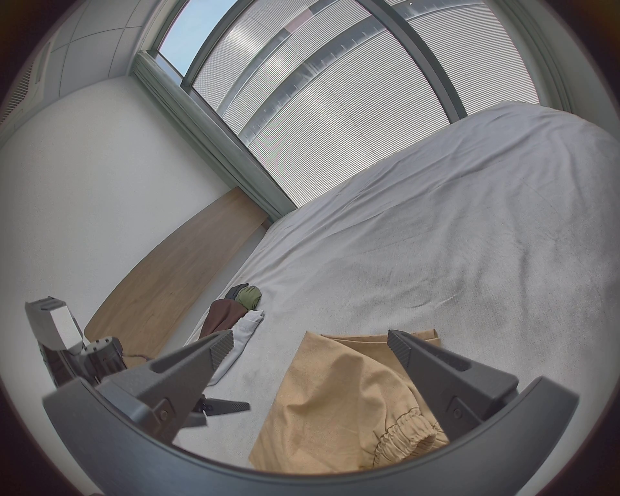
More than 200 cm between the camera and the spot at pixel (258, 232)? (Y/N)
N
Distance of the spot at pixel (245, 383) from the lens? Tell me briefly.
I'd estimate 29.7 cm.
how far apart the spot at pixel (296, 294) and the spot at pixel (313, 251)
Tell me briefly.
~16.8 cm
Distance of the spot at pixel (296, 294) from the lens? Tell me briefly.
Somewhere near 43.8 cm.
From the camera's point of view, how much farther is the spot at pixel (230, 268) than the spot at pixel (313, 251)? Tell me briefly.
The spot at pixel (230, 268) is farther by 53.1 cm.
